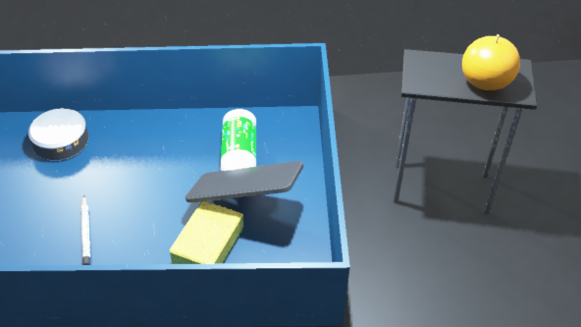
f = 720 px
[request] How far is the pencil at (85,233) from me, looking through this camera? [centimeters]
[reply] 95.1
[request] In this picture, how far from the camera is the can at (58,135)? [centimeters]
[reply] 104.4
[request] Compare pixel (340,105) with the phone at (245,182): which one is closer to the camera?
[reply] phone at (245,182)
